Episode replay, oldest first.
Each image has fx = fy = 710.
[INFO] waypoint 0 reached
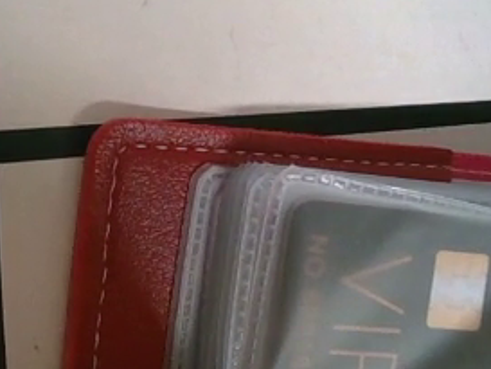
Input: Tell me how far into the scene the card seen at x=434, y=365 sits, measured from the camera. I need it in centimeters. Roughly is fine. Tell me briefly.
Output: About 11 cm from the camera.
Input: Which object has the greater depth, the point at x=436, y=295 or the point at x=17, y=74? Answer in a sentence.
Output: The point at x=436, y=295 is further away.
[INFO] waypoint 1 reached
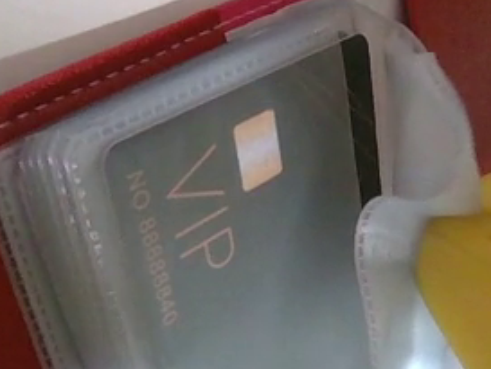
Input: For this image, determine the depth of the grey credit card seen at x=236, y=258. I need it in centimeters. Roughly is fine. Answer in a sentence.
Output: It's about 11 cm away.
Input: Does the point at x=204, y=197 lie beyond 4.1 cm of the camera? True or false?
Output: True.
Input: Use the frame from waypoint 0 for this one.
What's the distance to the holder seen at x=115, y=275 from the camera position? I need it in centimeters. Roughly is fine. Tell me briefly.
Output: Close to 9 cm.
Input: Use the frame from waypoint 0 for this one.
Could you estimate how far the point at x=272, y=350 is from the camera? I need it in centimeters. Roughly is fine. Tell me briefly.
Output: Close to 10 cm.
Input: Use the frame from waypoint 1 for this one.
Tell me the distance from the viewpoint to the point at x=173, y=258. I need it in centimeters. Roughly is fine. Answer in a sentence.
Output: Its depth is about 10 cm.
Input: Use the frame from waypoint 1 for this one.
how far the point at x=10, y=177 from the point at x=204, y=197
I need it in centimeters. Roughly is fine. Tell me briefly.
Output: Somewhere around 3 cm.
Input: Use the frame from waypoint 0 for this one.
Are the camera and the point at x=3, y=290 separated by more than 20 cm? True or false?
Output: False.
